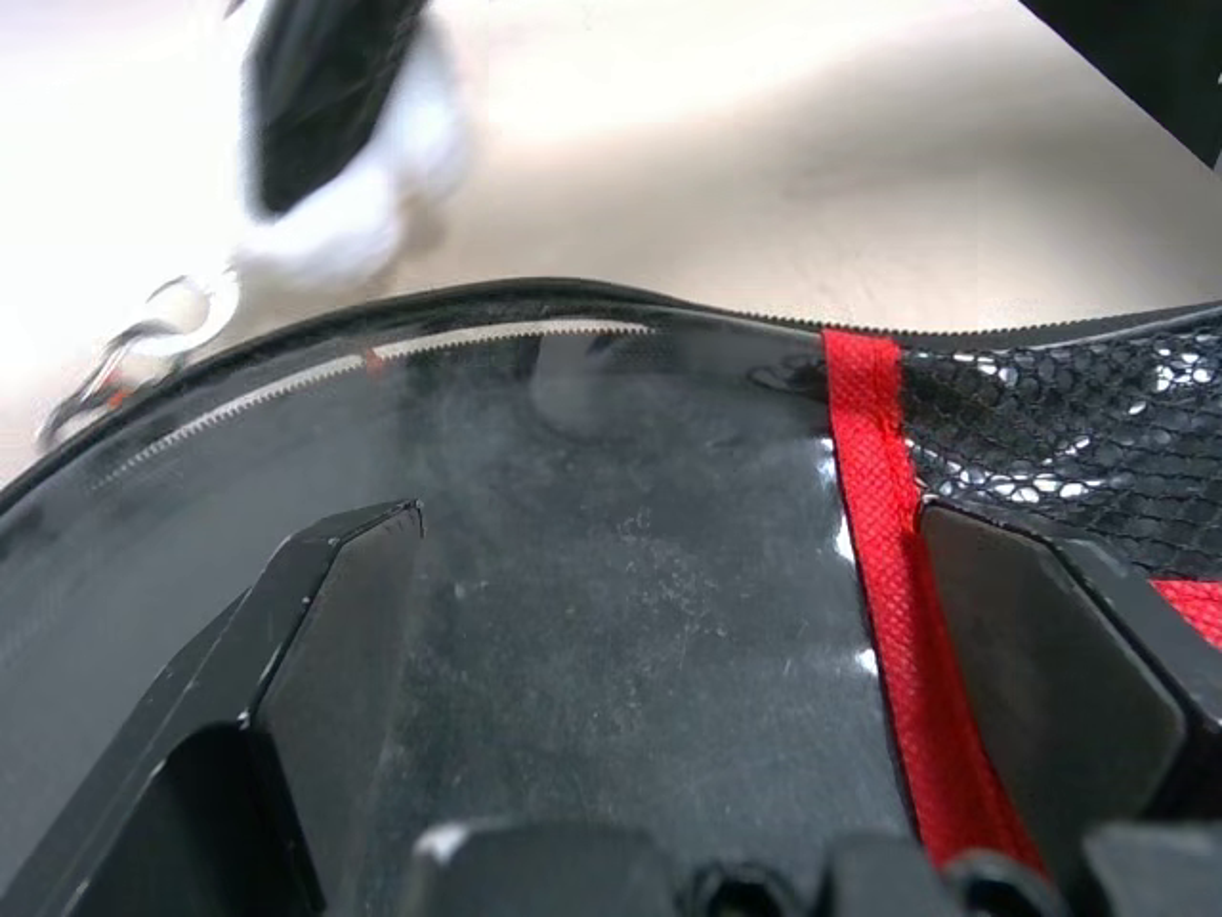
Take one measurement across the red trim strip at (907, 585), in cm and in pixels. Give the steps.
Actual size: about 7.4 cm
Opposite edges: (837, 332), (979, 845)
Size in the image = sqrt((979 - 837)^2 + (845 - 332)^2) = 532 px
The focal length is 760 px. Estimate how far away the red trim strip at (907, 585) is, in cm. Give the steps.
Depth = focal length * actual size / size in the image = 760 * 7.4 / 532 = 10.6 cm
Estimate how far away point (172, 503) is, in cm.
12.5
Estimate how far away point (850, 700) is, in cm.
9.8
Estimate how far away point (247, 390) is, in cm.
13.2
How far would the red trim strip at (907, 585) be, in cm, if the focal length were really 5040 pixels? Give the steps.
Depth = focal length * actual size / size in the image = 5040 * 7.4 / 532 = 70.1 cm
